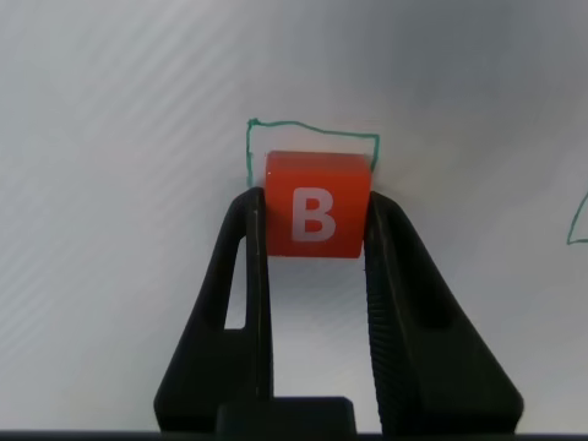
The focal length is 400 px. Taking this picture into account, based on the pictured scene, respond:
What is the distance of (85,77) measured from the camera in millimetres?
110

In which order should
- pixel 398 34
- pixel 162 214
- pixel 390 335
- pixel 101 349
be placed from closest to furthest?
pixel 390 335 < pixel 398 34 < pixel 162 214 < pixel 101 349

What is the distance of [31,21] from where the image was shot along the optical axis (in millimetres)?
102

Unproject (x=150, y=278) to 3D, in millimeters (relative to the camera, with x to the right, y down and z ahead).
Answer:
(-55, 22, 149)

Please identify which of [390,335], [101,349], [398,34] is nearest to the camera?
[390,335]

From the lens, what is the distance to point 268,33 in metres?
0.10

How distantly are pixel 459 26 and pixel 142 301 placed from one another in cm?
14.2

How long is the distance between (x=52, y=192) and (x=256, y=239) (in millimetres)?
78

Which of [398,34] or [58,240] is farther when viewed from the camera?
[58,240]

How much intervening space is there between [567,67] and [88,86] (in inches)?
5.31

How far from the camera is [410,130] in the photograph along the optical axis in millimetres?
120

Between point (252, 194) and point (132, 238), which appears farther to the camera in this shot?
point (132, 238)

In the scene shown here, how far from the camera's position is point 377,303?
9.8 centimetres

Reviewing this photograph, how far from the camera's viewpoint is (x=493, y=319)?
0.16 metres

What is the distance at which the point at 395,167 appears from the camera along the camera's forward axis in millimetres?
126

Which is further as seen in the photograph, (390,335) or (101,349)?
(101,349)

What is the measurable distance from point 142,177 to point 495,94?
110 millimetres

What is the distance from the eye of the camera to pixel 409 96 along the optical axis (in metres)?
0.12

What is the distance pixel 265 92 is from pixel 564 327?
15.1 centimetres

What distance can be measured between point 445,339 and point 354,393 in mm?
122

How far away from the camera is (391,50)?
108 mm

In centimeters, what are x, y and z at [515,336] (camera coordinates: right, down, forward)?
(9.1, 4.8, 16.6)

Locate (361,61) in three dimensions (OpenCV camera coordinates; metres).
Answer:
(0.019, -0.044, 0.110)
